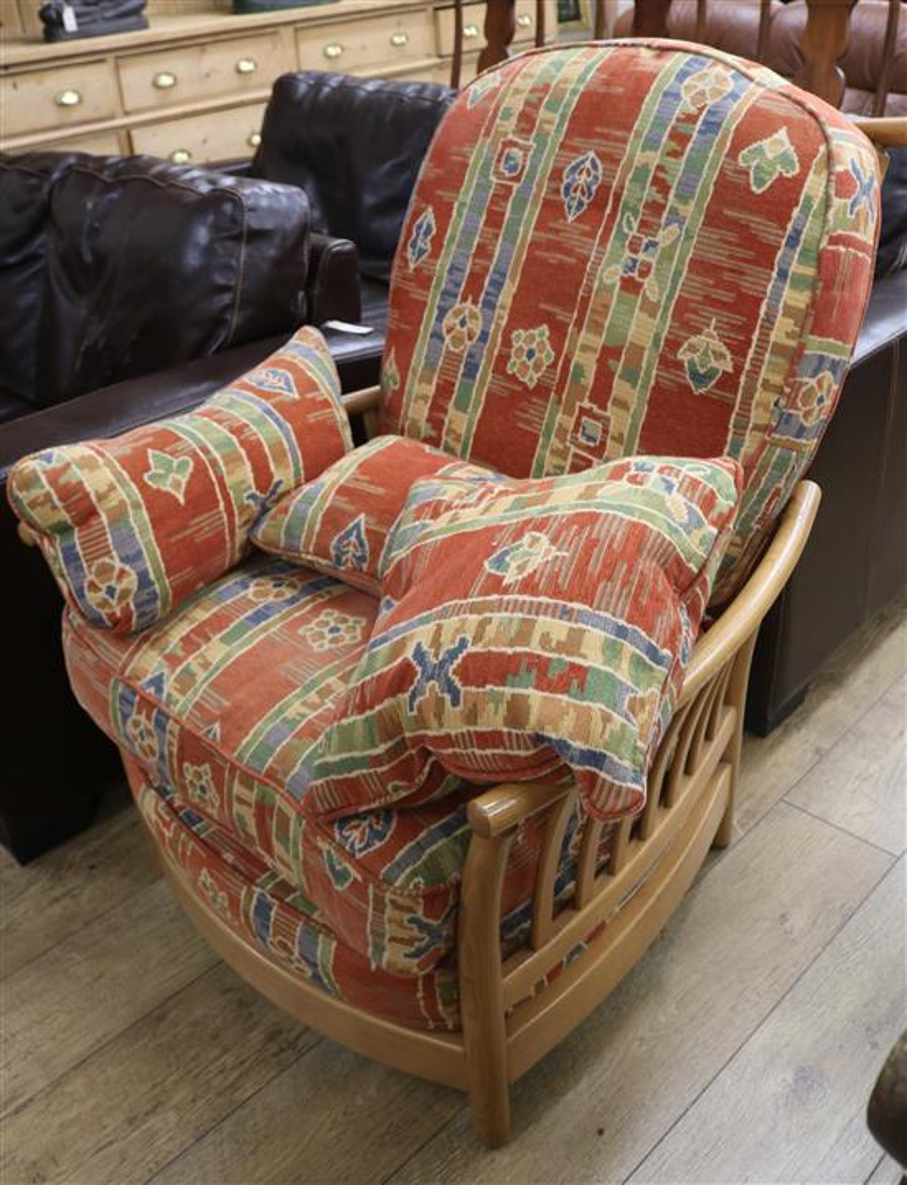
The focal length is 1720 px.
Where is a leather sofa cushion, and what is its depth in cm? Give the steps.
Location: (352, 154)
Edges: (319, 71), (390, 274)
Size in the image = √((390 − 319)² + (274 − 71)²) = 215 px
Real size ≈ 36.1 cm
Depth = focal length × real size / size in the image = 1720 × 36.1 / 215 = 288.8 cm
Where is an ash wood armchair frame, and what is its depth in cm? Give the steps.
Location: (596, 902)
Edges: (385, 1060), (813, 487)
Size in the image = √((813 − 385)² + (1060 − 487)²) = 715 px
Real size ≈ 75.2 cm
Depth = focal length × real size / size in the image = 1720 × 75.2 / 715 = 180.9 cm
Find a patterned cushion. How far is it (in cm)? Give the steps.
Location: (635, 267)
Edges: (393, 312), (873, 228)
Size in the image = √((873 − 393)² + (312 − 228)²) = 487 px
Real size ≈ 53.5 cm
Depth = focal length × real size / size in the image = 1720 × 53.5 / 487 = 189.0 cm
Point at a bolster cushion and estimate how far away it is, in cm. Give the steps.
Location: (182, 487)
Edges: (53, 572), (337, 384)
Size in the image = √((337 − 53)² + (572 − 384)²) = 341 px
Real size ≈ 37.9 cm
Depth = focal length × real size / size in the image = 1720 × 37.9 / 341 = 191.2 cm
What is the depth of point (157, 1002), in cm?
203.4
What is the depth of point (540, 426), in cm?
198.2
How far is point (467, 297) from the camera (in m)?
2.044
